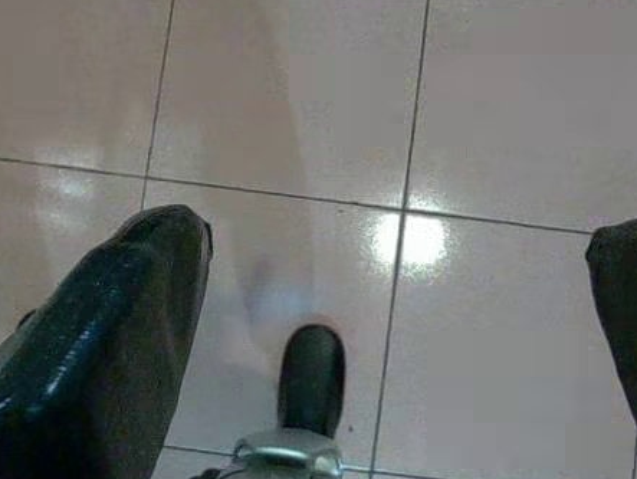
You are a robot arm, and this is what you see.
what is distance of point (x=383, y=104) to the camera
Roughly 674 millimetres
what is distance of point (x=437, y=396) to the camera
Roughly 677 millimetres
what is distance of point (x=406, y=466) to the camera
Roughly 674 millimetres
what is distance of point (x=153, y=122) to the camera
Roughly 674 millimetres
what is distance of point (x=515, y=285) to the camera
Roughly 681 millimetres
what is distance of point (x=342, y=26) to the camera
Roughly 676 millimetres
